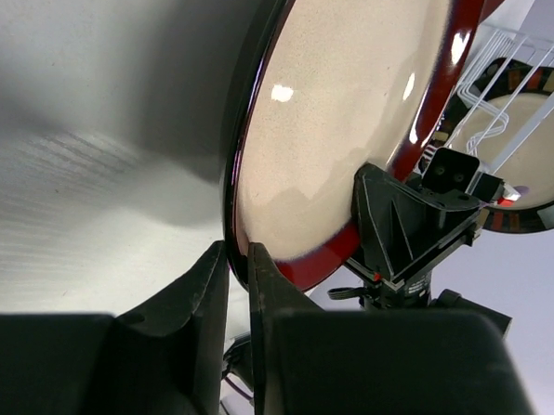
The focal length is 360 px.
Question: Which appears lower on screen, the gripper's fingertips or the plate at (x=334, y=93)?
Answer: the gripper's fingertips

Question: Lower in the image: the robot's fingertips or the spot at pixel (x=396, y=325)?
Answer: the spot at pixel (x=396, y=325)

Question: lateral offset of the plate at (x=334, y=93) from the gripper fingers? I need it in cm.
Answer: 4.4 centimetres to the right

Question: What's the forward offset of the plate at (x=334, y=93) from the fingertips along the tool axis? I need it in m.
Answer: roughly 0.069 metres

